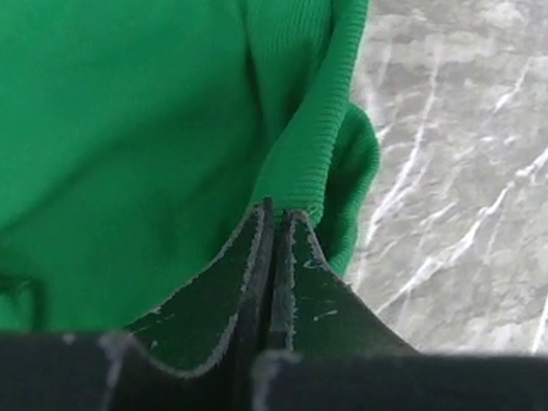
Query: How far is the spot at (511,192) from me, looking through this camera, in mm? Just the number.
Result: 276
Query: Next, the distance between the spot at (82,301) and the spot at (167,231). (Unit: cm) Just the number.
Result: 3.1
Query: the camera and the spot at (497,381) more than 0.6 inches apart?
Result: yes
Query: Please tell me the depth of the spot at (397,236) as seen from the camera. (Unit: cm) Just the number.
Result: 25.3
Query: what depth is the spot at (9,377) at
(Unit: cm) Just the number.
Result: 3.4
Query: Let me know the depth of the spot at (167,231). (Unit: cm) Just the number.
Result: 20.5
